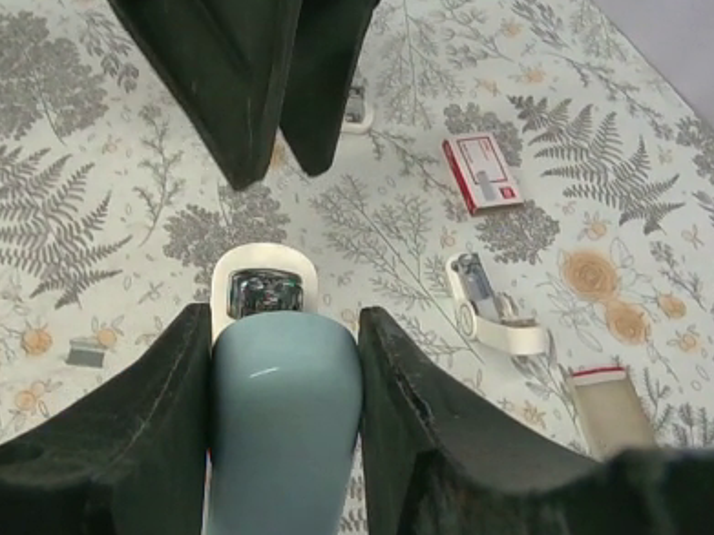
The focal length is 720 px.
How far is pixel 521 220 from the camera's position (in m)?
0.536

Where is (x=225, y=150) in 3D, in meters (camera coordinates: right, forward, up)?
(-0.043, 0.228, 0.038)

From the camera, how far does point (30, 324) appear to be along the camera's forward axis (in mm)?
444

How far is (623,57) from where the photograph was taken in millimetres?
642

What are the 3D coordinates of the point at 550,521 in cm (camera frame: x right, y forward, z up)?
(1.2, 4.8, -1.6)

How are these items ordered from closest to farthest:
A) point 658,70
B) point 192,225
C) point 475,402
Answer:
point 475,402, point 192,225, point 658,70

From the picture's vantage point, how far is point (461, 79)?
603mm

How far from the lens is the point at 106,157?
0.517 meters

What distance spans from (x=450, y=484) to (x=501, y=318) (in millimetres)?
407

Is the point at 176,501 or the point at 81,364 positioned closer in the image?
the point at 176,501

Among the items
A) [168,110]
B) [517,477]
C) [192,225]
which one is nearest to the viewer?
[517,477]

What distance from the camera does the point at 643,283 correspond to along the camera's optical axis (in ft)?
1.712

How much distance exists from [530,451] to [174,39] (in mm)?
187

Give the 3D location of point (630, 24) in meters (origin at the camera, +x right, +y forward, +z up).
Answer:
(0.242, 0.647, 0.216)

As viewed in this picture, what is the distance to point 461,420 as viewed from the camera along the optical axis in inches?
3.50

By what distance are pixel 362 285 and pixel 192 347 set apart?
0.376m

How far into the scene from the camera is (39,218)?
1.587 ft

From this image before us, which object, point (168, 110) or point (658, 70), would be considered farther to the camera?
point (658, 70)

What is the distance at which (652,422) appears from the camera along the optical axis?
469mm

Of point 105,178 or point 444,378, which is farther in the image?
point 105,178

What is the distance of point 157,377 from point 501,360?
15.61 inches

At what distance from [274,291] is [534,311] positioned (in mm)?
360

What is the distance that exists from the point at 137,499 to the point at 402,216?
0.458m
